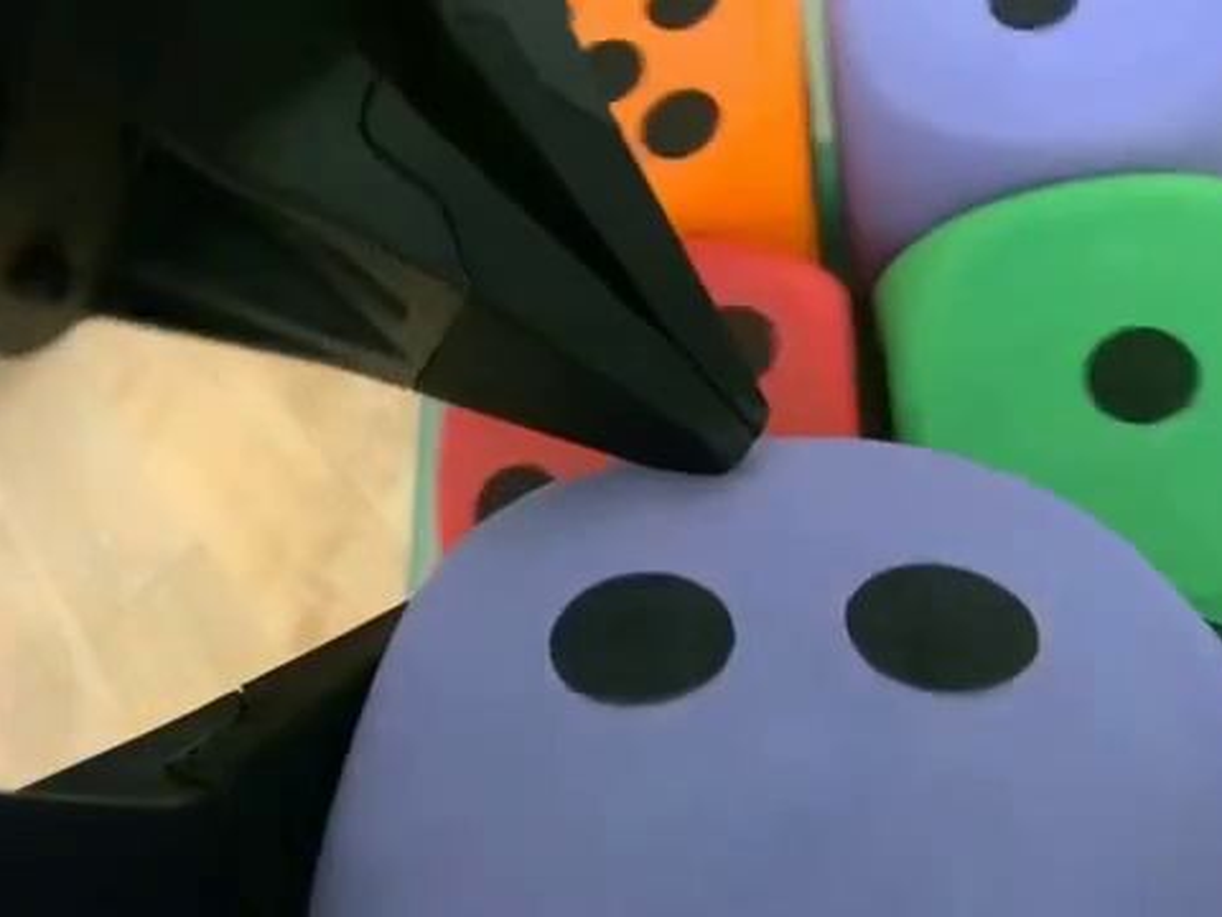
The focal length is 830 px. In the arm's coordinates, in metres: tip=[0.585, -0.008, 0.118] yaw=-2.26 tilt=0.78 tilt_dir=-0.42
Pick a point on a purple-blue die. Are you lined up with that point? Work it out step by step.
Purple-blue die: at (828, 701)
Where the gripper would land if it went straight down: (770, 610)
Error right in the image ≈ 0.011 m
Error up in the image ≈ -0.017 m
Image right, in the arm's axes = (cos(yaw), sin(yaw)) = (cos(-2.26), sin(-2.26)) = (-0.636, -0.772)
Image up, in the arm's axes = (-sin(yaw), cos(yaw)) = (0.772, -0.636)
Move = error right × image right + error up × image up = 0.011 × (-0.636, -0.772) + (-0.017) × (0.772, -0.636) = (-0.020, 0.002) m
Goal = tip + move = (0.585, -0.008) + (-0.020, 0.002) = (0.565, -0.006) m
Length of the move = √((-0.020)² + 0.002²) = 0.02010 m
Lined up (within 0.02 m)? 0.02010 ≥ 0.02, so no
